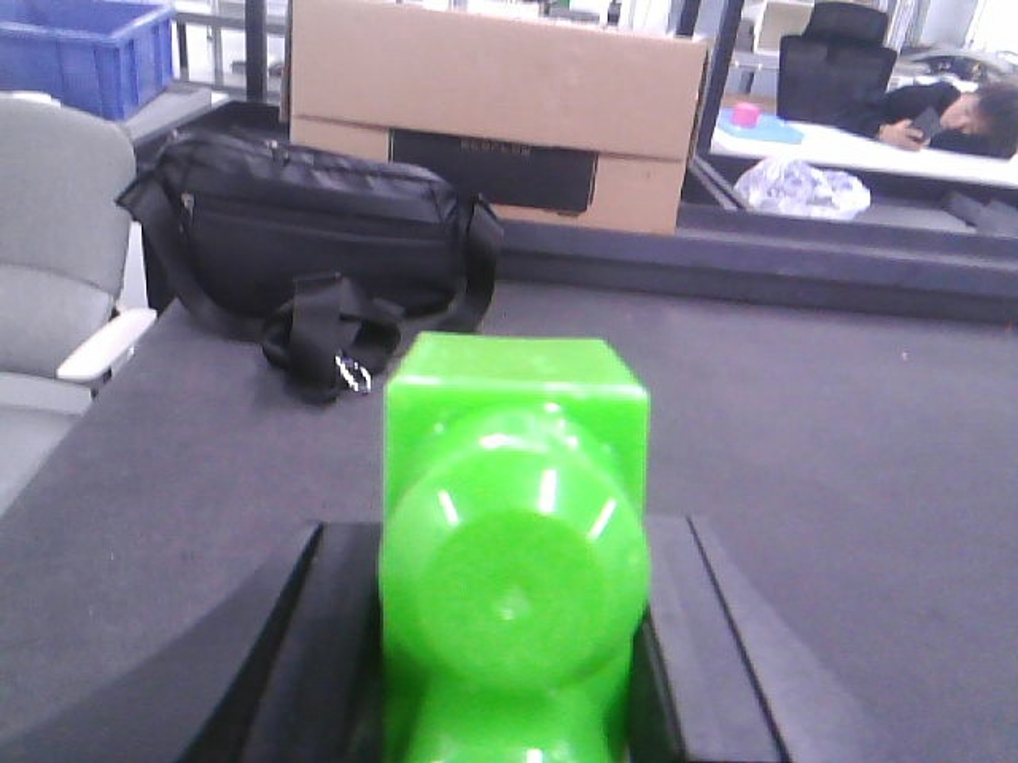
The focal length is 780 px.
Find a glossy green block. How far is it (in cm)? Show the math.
Location: (512, 461)
Edge pixels: (381, 547), (648, 549)
Span in the image = √((648 - 381)² + (549 - 547)²) = 267 px
Real span ≈ 2.8 cm
Depth = focal length · real span / span in the image = 780 · 2.8 / 267 = 8.2 cm
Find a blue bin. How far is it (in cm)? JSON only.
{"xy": [80, 54], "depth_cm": 131.7}
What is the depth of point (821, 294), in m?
0.955
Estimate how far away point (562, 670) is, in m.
0.079
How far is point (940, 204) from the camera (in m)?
1.927
